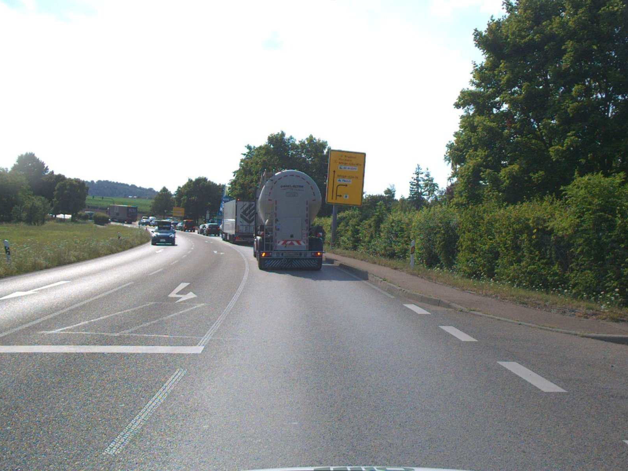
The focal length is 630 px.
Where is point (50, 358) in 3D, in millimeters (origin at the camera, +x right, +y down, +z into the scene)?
(-3143, 1394, 7647)

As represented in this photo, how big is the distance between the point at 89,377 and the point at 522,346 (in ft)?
18.9

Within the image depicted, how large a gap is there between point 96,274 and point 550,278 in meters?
14.4

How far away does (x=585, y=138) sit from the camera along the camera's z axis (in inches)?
700

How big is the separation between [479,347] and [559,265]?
6494 millimetres

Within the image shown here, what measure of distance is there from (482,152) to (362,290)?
8643 millimetres

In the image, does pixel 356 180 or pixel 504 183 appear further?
pixel 356 180

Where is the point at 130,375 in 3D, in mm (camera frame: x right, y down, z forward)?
(-1958, 1417, 6809)

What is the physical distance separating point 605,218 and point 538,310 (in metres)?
2.71

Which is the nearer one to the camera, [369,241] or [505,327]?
[505,327]

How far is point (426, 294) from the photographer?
1434cm

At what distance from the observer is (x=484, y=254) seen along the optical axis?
17.8m

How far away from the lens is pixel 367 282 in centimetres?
1964

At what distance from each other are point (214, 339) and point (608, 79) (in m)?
15.4

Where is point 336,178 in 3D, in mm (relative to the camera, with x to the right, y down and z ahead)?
(1525, -3689, 43074)

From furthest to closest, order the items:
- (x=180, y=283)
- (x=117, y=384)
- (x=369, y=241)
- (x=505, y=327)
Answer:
(x=369, y=241)
(x=180, y=283)
(x=505, y=327)
(x=117, y=384)

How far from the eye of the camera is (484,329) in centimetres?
1047

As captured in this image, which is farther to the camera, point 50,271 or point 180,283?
point 50,271

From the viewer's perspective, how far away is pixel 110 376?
6.74 m

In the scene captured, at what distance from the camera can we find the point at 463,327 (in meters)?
10.7

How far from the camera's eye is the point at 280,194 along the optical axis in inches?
969

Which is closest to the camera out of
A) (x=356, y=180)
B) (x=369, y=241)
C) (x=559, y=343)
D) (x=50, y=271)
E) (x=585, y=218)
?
(x=559, y=343)

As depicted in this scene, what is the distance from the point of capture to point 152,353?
8.08m
